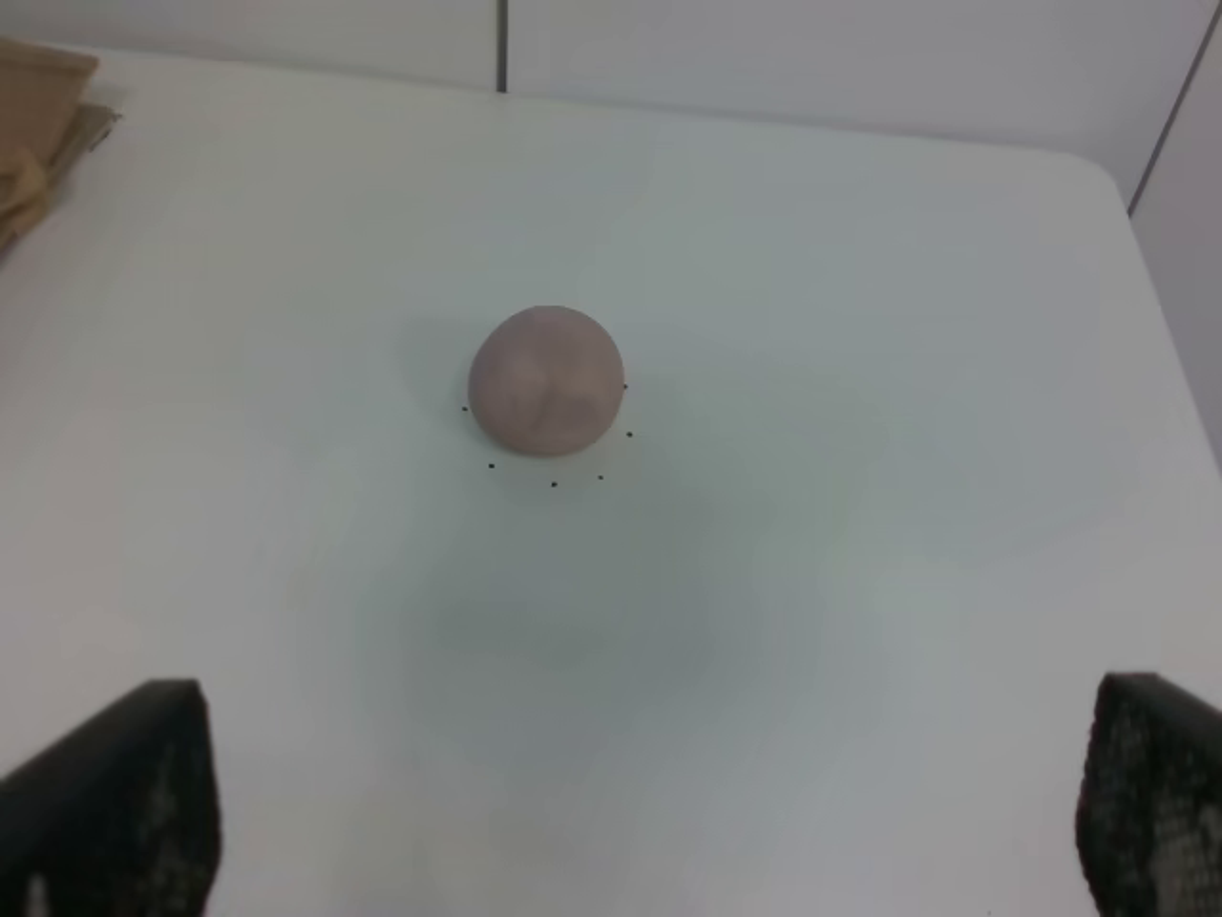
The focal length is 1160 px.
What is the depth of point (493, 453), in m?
0.499
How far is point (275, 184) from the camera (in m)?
0.615
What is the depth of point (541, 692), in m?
0.424
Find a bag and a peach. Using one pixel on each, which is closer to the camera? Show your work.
Bag: at (41, 113), depth ~ 57.7 cm
Peach: at (547, 381), depth ~ 48.0 cm
Depths: 48.0 < 57.7
Closer: peach
